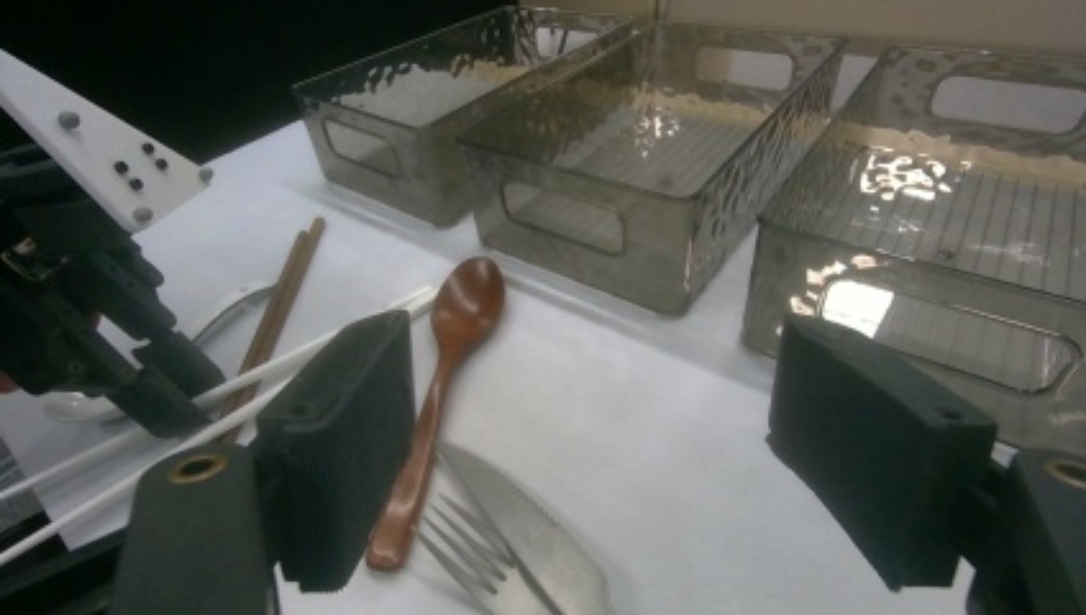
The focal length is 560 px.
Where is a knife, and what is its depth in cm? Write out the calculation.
Location: (572, 580)
Edge pixels: (508, 542), (543, 513)
Apparent size = √((543 − 508)² + (542 − 513)²) = 45 px
Physical size ≈ 1.7 cm
Depth = focal length × physical size / apparent size = 560 × 1.7 / 45 = 21.2 cm
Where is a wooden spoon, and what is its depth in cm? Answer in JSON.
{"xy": [470, 301], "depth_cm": 30.7}
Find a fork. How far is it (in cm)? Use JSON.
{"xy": [485, 570], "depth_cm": 21.3}
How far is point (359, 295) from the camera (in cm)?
35.1
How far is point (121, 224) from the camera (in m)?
0.216
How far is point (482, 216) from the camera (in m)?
0.355
